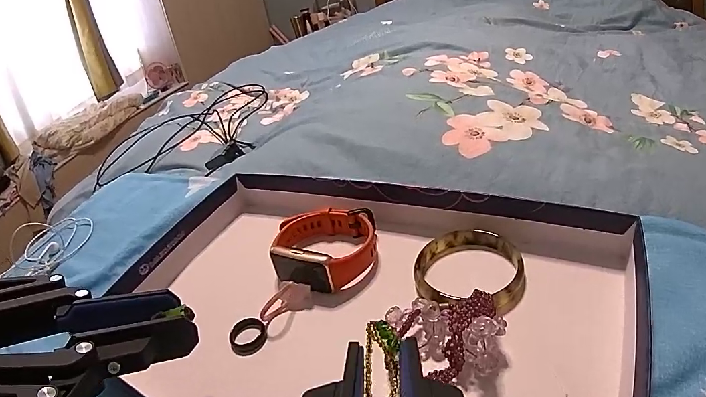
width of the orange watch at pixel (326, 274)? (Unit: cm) Roughly 6.3 cm.
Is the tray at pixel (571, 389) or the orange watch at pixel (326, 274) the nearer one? The closer one is the tray.
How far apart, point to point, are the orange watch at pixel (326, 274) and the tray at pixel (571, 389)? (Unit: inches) Just about 5.5 in.
